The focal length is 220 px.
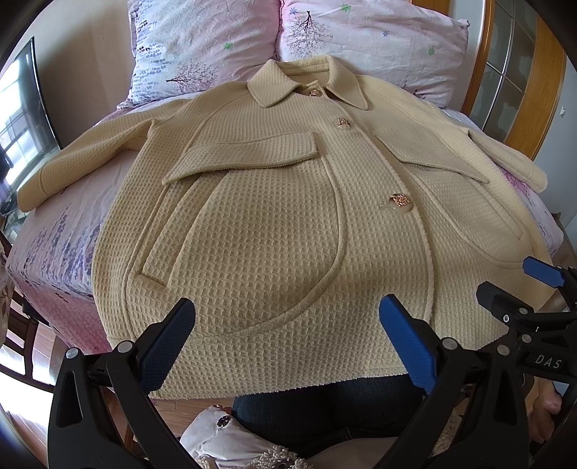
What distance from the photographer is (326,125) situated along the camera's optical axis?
260 mm

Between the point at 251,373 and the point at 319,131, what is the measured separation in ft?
0.871

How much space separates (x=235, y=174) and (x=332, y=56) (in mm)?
432

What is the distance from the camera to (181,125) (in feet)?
0.833

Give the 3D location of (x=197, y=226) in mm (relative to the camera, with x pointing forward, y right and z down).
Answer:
(149, -63, -5)

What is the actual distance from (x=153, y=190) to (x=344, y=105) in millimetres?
328

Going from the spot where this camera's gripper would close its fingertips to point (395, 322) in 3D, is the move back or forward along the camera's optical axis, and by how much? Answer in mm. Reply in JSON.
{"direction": "back", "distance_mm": 44}

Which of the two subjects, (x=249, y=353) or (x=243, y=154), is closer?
(x=249, y=353)

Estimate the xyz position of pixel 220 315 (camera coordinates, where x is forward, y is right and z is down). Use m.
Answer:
(0.120, -0.039, 0.048)

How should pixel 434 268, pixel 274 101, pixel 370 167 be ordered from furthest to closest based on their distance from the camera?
pixel 274 101
pixel 370 167
pixel 434 268

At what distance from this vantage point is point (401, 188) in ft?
0.585

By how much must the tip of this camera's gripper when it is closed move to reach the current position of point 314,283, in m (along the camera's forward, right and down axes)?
(0.001, 0.017, -0.005)

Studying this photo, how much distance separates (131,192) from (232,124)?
0.162 meters

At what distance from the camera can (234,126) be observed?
0.263m

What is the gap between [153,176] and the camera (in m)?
0.189

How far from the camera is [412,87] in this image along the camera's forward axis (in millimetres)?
438

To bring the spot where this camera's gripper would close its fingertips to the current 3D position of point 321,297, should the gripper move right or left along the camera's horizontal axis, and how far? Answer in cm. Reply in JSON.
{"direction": "right", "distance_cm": 2.1}

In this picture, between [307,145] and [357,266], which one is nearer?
[357,266]

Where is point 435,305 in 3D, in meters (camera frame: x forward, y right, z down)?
(0.129, 0.107, 0.052)

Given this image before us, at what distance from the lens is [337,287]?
0.430 ft

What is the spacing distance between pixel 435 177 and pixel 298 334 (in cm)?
21.7

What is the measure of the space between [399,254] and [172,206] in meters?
0.179

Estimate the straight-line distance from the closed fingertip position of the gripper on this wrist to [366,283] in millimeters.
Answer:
51

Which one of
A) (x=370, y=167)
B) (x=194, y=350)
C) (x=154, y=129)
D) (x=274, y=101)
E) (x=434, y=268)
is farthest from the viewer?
(x=274, y=101)

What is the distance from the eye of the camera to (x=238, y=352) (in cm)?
12.0

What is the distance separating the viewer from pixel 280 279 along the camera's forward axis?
5.19 inches

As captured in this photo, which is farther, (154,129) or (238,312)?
(154,129)
